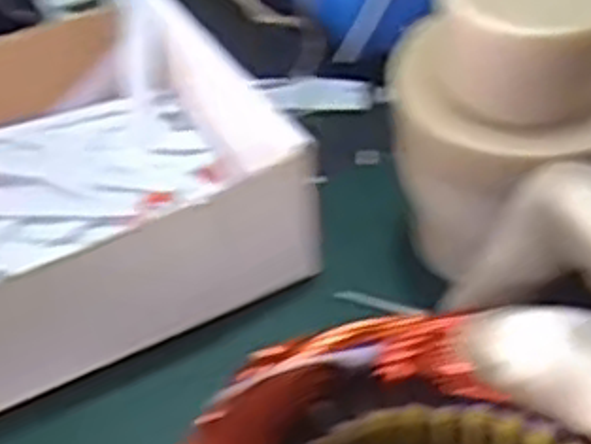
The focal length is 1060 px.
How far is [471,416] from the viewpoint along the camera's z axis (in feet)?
0.942

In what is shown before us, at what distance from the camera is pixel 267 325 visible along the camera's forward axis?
52.1 centimetres

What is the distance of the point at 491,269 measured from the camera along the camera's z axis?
28.0 centimetres

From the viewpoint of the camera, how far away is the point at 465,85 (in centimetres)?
45.6

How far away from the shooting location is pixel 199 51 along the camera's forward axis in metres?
0.568

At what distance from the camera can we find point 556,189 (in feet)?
0.855

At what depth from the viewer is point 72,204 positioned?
1.793ft

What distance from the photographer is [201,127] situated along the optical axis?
60.3 cm

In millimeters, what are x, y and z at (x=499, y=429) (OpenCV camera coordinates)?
(56, 57, 284)

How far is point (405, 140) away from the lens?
49.4 cm

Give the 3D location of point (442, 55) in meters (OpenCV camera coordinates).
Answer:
(0.064, -0.071, 0.460)

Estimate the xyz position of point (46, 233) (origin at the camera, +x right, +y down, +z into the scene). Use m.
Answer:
(-0.125, 0.006, 0.536)
